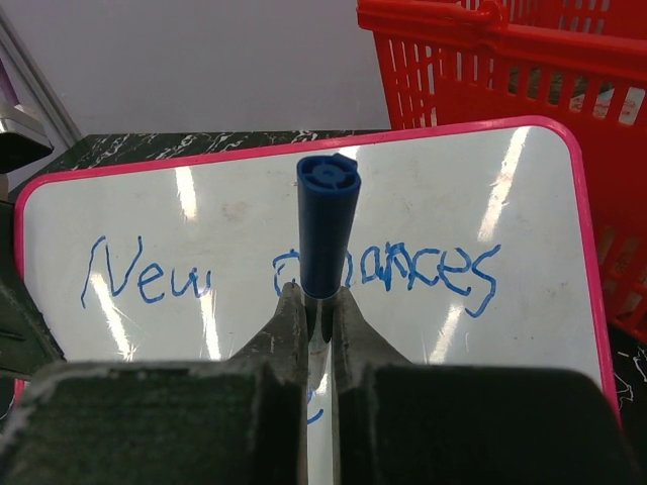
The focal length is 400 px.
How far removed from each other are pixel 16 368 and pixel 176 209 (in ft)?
0.444

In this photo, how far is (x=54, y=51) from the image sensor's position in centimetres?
72.6

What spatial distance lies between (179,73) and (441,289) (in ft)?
2.166

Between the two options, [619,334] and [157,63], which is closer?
[619,334]

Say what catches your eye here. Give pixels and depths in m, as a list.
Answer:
- board [244, 201]: 0.244 m
- blue marker [327, 223]: 0.080 m

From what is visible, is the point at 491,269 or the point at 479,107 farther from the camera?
the point at 479,107

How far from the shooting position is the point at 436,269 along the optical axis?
0.754ft

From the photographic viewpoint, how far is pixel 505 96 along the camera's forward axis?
0.288 meters

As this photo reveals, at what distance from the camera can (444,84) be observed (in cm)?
32.9

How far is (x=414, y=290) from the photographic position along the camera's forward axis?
0.231 m

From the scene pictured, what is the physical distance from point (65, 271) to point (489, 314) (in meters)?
0.264

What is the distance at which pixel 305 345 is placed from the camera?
0.110 metres

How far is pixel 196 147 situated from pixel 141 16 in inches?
8.68

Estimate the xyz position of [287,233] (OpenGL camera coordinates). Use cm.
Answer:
(-2.4, 0.8, -23.9)

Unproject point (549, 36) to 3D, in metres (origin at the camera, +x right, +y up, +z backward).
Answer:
(0.134, 0.127, -0.236)

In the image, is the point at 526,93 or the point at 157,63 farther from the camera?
the point at 157,63

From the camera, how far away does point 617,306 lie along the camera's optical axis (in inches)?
12.55

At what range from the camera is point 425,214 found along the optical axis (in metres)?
0.232
